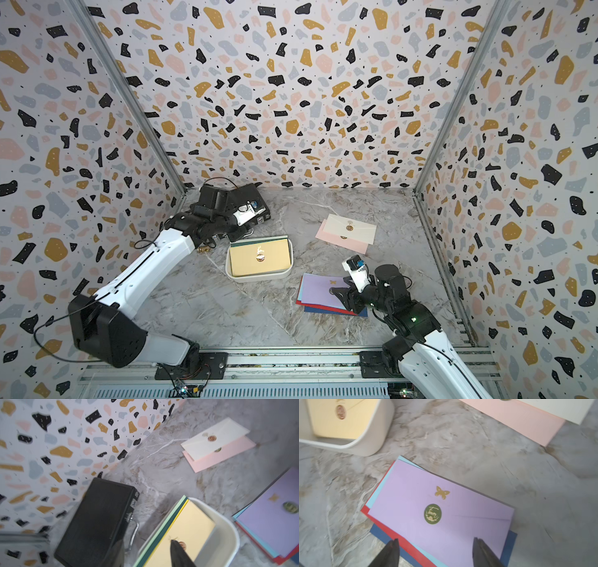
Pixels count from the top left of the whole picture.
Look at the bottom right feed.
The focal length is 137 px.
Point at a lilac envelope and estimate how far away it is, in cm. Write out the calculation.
Position in the image: (444, 516)
Edges: (382, 487), (501, 550)
Size in pixels = sqrt((501 - 382)^2 + (550 - 487)^2) = 135 px
Real size ≈ 21.9 cm
Distance = focal length * real size / size in pixels = 137 * 21.9 / 135 = 22.2 cm
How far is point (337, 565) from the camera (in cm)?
24.3
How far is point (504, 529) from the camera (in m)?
0.197
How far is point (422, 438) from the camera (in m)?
0.283
